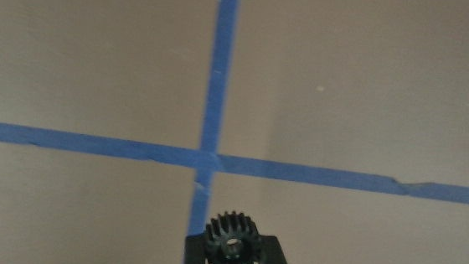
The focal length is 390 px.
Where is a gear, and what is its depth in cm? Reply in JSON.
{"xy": [231, 235], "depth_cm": 14.0}
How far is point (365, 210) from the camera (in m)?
0.22
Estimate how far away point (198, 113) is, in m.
0.20
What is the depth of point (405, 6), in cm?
19.5
